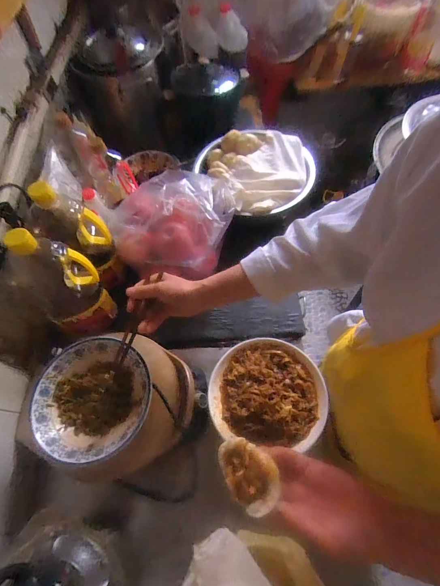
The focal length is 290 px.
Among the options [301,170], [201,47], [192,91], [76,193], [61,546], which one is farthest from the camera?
[201,47]

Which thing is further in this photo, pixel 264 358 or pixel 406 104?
pixel 406 104

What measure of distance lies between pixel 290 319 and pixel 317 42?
4.420 feet

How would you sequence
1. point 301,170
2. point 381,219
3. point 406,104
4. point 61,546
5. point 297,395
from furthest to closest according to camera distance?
point 406,104 > point 301,170 > point 297,395 > point 61,546 > point 381,219

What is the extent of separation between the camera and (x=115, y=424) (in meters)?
0.52

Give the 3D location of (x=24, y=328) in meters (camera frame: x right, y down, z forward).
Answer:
(-0.393, 0.072, 0.582)

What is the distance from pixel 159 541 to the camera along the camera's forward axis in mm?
547

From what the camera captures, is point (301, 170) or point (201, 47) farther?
point (201, 47)

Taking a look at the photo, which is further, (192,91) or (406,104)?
(406,104)

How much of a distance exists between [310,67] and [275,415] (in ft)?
5.26

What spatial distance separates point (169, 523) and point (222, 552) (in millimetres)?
144

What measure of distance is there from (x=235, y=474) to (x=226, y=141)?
0.85 m

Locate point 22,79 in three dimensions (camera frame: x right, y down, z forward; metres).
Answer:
(-0.442, -0.480, 0.657)

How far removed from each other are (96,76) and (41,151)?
0.37 metres

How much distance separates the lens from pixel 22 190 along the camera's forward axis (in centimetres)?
58.2

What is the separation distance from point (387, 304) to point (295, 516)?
246 mm

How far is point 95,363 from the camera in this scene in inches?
21.94

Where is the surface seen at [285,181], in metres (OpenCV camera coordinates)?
(0.181, -0.306, 0.798)

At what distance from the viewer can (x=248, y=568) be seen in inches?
18.76

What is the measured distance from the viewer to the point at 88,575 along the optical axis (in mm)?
407

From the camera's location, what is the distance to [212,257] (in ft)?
2.35

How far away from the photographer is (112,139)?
45.80 inches

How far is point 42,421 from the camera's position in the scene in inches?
19.86
